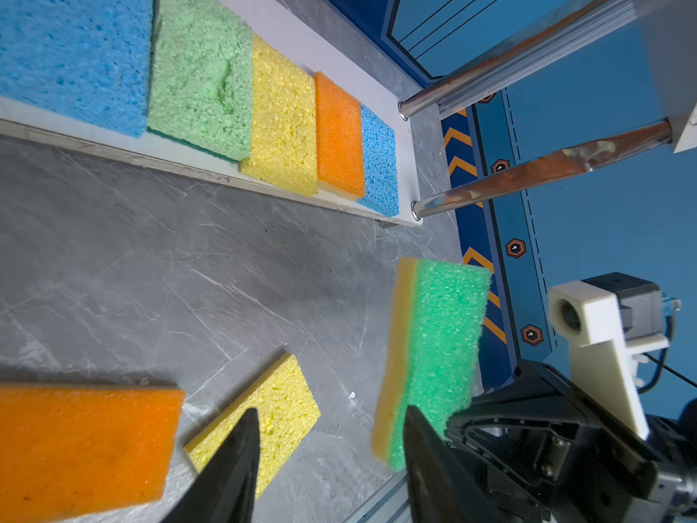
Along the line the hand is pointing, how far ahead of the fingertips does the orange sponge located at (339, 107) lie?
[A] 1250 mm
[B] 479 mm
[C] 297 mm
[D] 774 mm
C
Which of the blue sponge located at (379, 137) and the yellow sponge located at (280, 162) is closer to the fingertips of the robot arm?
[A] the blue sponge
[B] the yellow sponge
B
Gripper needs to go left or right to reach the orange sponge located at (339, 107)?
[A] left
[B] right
B
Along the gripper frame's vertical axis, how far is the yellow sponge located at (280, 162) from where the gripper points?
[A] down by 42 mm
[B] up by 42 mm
B
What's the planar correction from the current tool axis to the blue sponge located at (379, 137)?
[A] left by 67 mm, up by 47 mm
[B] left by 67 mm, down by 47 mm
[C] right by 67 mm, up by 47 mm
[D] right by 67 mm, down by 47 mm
C
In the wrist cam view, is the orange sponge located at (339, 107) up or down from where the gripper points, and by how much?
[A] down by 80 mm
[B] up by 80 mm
B
